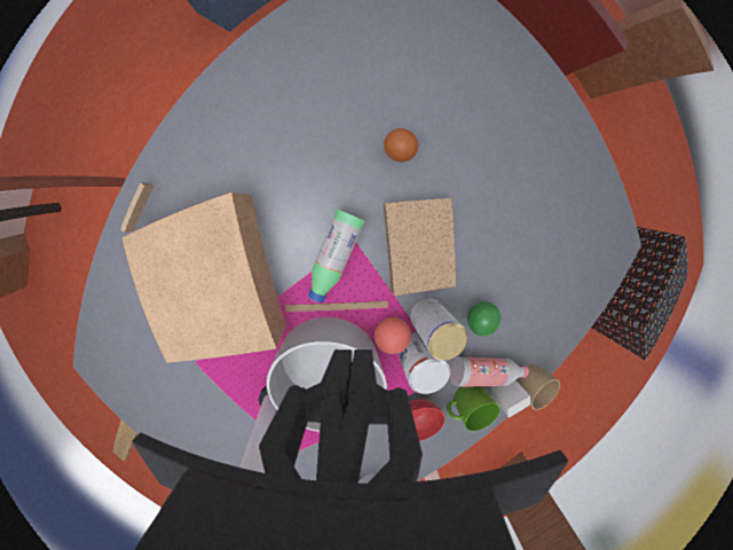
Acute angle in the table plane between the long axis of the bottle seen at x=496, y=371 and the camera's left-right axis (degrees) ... 11
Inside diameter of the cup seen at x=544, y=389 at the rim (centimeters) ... 8.7
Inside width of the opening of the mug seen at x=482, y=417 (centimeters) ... 8.5
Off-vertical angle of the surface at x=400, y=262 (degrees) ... 90
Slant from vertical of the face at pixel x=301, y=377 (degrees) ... 90
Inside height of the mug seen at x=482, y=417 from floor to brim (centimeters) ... 8.2
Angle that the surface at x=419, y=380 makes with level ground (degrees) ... 0
